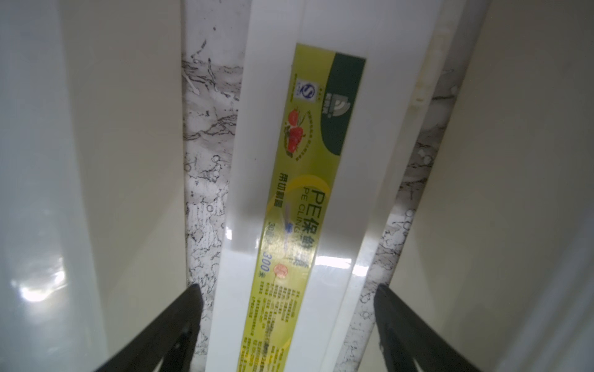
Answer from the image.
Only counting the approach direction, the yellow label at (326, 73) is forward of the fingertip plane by 33 mm.
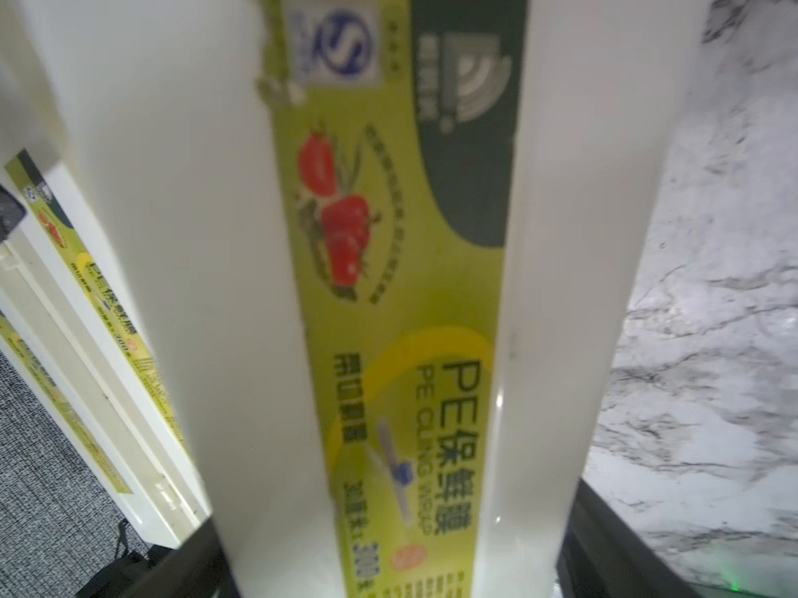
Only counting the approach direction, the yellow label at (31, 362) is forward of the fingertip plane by 132 mm.
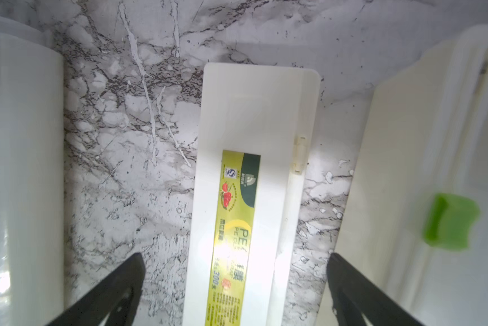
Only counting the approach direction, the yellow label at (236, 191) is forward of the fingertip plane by 52 mm.
